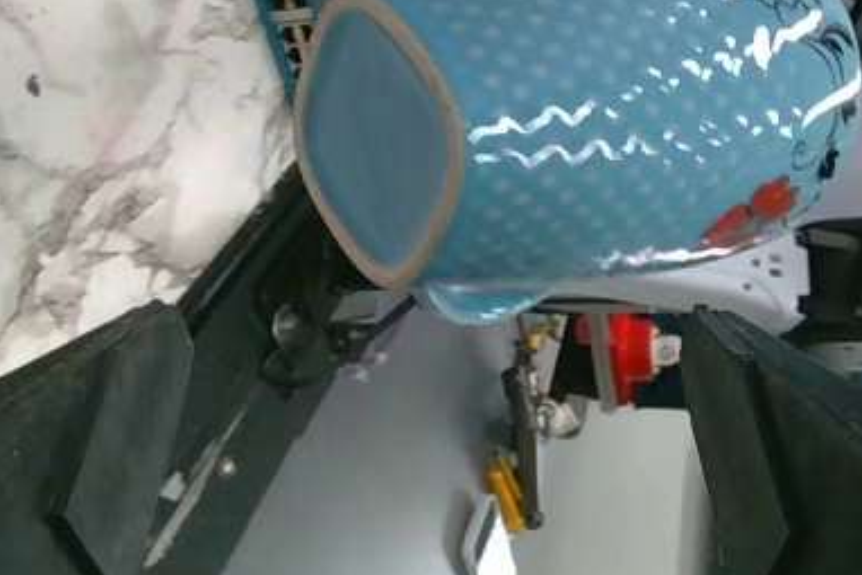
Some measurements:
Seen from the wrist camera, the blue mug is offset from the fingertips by 0.7 inches to the right.
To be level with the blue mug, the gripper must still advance 1.1 inches.
